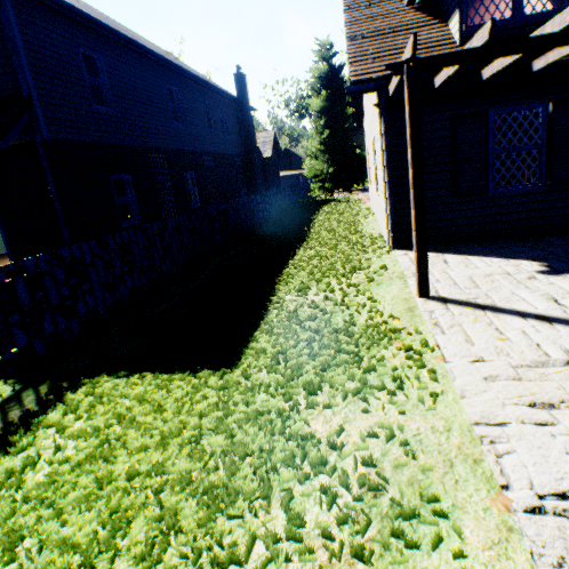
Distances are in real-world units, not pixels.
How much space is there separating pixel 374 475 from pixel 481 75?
6.87m

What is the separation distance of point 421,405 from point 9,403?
4.19m

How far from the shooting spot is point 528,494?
209 cm

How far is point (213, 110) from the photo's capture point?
19269 millimetres

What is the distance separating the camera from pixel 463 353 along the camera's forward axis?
356cm

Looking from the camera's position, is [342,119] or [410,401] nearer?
[410,401]

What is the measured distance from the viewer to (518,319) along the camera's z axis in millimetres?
4055

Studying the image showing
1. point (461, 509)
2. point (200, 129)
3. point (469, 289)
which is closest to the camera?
point (461, 509)

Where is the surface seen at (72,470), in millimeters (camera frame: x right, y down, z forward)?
(-1594, 1388, 2886)

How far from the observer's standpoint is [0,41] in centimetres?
820

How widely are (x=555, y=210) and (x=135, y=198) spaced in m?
11.6

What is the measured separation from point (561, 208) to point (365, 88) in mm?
4633

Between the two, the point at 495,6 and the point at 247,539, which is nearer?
the point at 247,539

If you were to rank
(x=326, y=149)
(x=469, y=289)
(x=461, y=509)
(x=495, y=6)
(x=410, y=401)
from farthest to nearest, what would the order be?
(x=326, y=149) > (x=495, y=6) > (x=469, y=289) > (x=410, y=401) > (x=461, y=509)

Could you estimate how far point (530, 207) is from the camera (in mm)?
7262

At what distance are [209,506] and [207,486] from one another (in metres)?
0.13

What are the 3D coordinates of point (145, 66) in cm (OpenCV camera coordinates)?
(-512, -809, 1319)

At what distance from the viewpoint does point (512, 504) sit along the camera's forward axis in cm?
205

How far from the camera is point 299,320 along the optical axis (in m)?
4.93

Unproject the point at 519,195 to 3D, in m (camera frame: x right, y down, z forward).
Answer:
(4.79, -1.82, 7.23)

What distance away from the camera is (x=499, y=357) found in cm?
341

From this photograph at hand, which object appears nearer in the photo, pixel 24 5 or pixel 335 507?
pixel 335 507

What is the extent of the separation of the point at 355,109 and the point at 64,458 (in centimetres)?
1598
